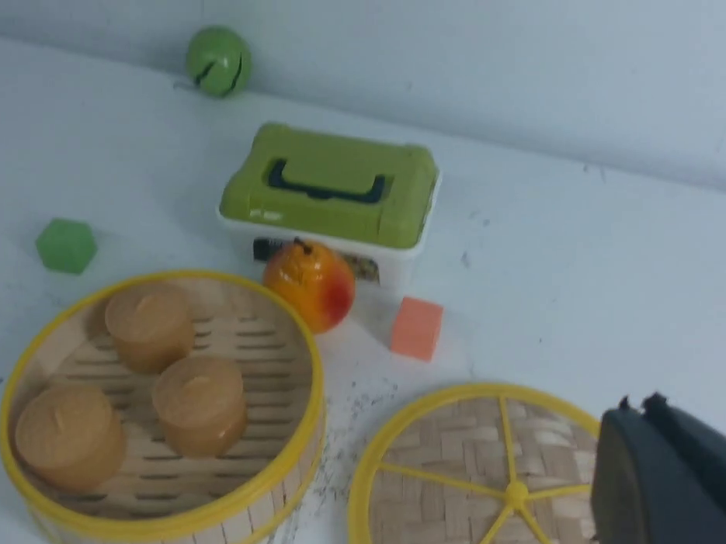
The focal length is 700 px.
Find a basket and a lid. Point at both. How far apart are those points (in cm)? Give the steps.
Basket: pixel (178, 509), depth ≈ 47.8 cm
Lid: pixel (331, 185), depth ≈ 64.0 cm
Difference in the image plane ≈ 26.2 cm
Depth difference = 64.0 − 47.8 = 16.2 cm
Straight-line distance = √(difference in the image plane² + depth difference²) = √(26.2² + 16.2²) = 30.8 cm
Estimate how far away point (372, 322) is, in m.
0.640
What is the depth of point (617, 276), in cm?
68.1
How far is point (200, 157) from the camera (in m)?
0.794
